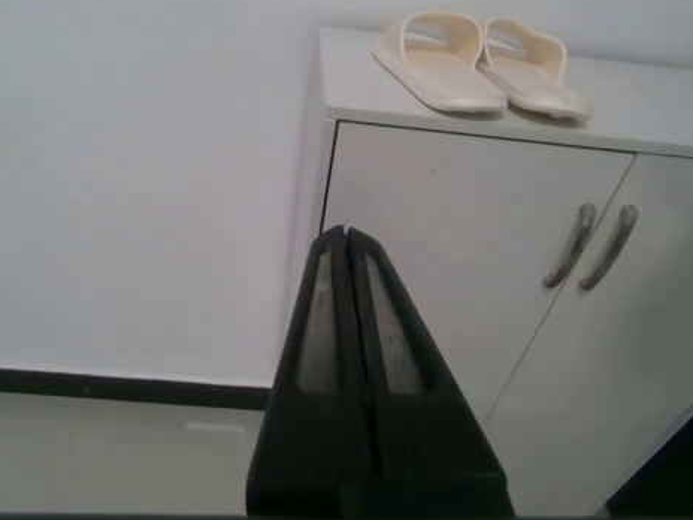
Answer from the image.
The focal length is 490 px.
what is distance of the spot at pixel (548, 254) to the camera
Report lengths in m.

0.515m

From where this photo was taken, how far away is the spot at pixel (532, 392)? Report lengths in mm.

653mm

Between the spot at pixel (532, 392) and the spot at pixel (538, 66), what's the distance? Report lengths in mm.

401mm

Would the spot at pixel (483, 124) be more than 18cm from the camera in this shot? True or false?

True

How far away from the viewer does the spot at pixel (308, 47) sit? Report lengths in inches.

25.9in

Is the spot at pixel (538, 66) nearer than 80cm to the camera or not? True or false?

True

